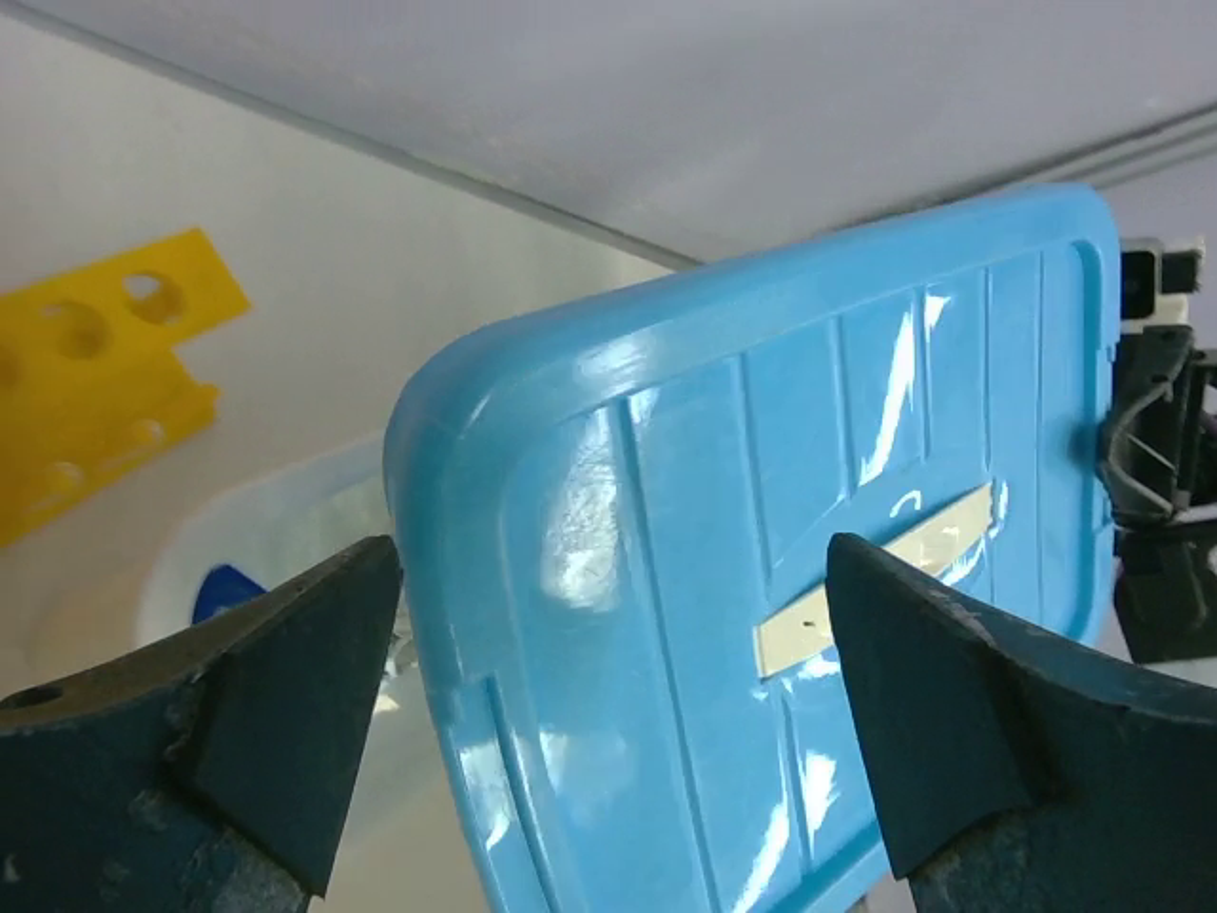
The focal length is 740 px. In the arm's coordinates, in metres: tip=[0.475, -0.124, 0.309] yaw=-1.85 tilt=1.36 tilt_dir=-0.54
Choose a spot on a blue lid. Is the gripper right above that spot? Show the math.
Blue lid: pixel (628, 470)
Spot straight below the gripper: (510, 569)
Offset right in the picture ≈ 0.024 m
Offset up in the picture ≈ 0.026 m
Picture right, in the arm's axes = (cos(yaw), sin(yaw)) = (cos(-1.85), sin(-1.85)) = (-0.276, -0.961)
Picture up, in the arm's axes = (-sin(yaw), cos(yaw)) = (0.961, -0.276)
Move = offset right · picture right + offset up · picture up = 0.024 · (-0.276, -0.961) + 0.026 · (0.961, -0.276) = (0.018, -0.030) m
Goal = tip + move = (0.475, -0.124) + (0.018, -0.030) = (0.493, -0.154) m
Length of the move = √(0.018² + (-0.030)²) = 0.035 m
Lined up (within 0.02 m)? 0.035 ≥ 0.02, so no
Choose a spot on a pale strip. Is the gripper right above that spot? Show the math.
Pale strip: pixel (940, 541)
Spot straight below the gripper: (510, 569)
Offset right in the picture ≈ 0.167 m
Offset up in the picture ≈ 0.029 m
Picture right, in the arm's axes = (cos(yaw), sin(yaw)) = (cos(-1.85), sin(-1.85)) = (-0.276, -0.961)
Picture up, in the arm's axes = (-sin(yaw), cos(yaw)) = (0.961, -0.276)
Move = offset right · picture right + offset up · picture up = 0.167 · (-0.276, -0.961) + 0.029 · (0.961, -0.276) = (-0.018, -0.168) m
Goal = tip + move = (0.475, -0.124) + (-0.018, -0.168) = (0.457, -0.292) m
Length of the move = √((-0.018)² + (-0.168)²) = 0.169 m
Lined up (within 0.02 m)? 0.169 ≥ 0.02, so no
